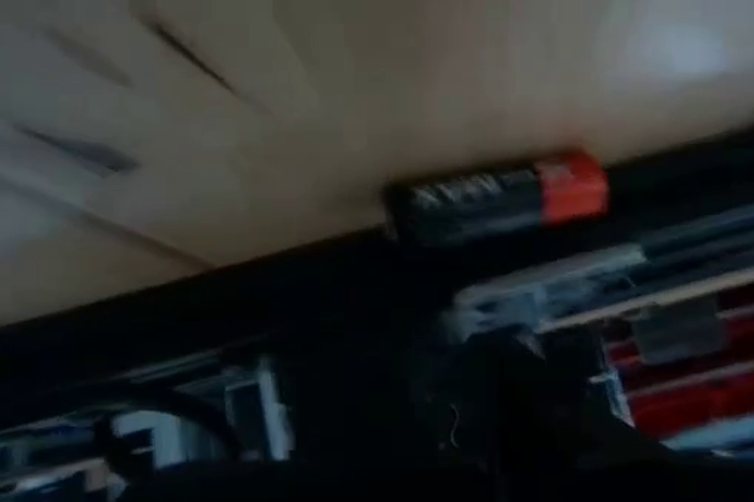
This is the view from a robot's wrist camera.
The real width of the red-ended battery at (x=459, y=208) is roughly 14 mm.
